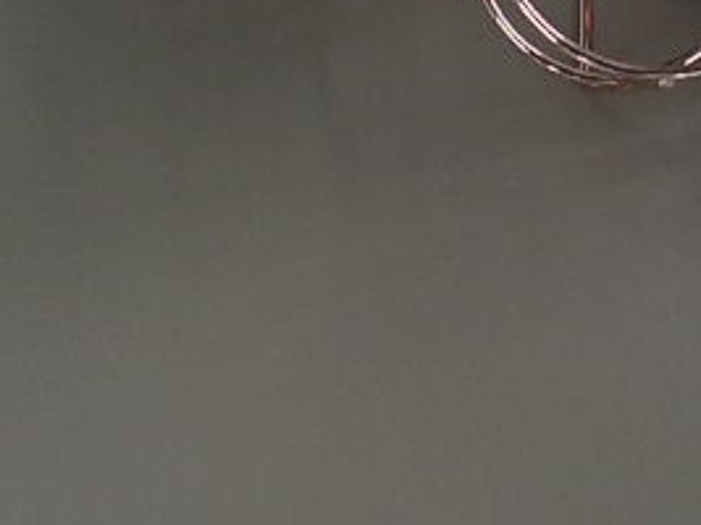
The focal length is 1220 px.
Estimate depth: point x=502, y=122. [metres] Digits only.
0.413
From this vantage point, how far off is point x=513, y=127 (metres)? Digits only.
0.413
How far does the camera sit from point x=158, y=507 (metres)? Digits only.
0.433
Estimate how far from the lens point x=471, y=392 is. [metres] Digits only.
0.424
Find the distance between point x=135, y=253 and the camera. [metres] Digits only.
0.423
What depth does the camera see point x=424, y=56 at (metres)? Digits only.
0.412
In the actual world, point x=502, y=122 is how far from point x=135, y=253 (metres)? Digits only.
0.133
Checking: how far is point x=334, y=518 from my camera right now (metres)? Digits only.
0.431
